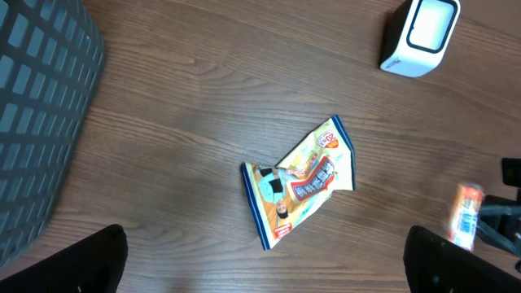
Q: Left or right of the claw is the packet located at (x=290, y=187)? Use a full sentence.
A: In the photo, the packet located at (x=290, y=187) is found to the right of the gripper.
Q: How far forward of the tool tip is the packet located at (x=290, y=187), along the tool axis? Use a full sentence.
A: Counting only the direction the gripper points, the packet located at (x=290, y=187) is ahead of the jaw tips by 27.5 centimeters.
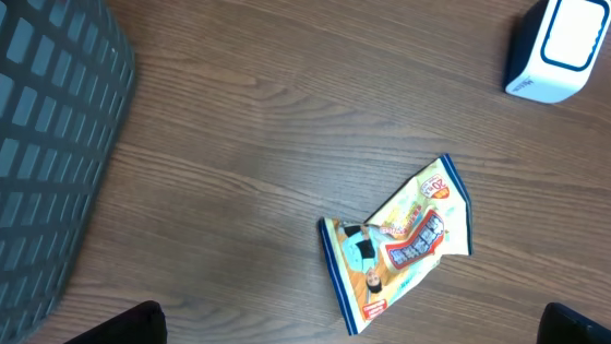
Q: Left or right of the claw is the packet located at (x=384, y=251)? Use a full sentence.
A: In the photo, the packet located at (x=384, y=251) is found to the right of the gripper.
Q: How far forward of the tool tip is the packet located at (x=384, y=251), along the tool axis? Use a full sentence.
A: Counting only the direction the gripper points, the packet located at (x=384, y=251) is ahead of the jaw tips by 28.0 centimeters.
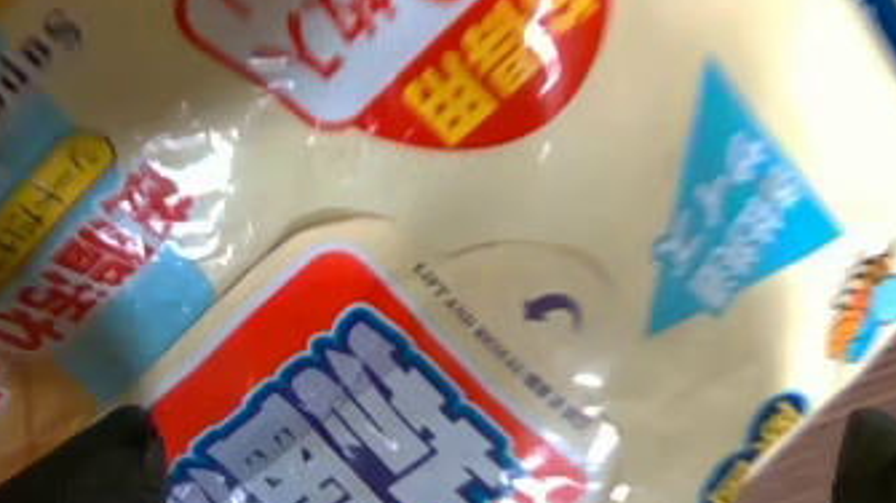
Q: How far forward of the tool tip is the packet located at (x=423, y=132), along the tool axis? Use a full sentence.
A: Counting only the direction the gripper points, the packet located at (x=423, y=132) is ahead of the jaw tips by 2.5 centimeters.
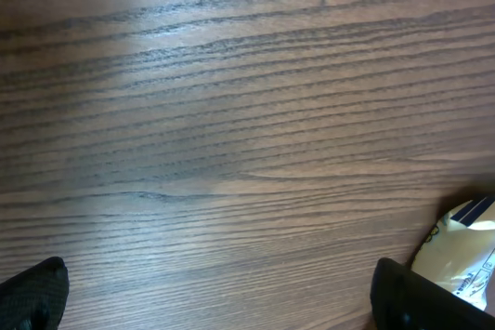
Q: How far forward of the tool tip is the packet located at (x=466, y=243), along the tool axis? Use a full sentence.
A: Counting only the direction the gripper points, the packet located at (x=466, y=243) is ahead of the jaw tips by 13.9 centimeters.
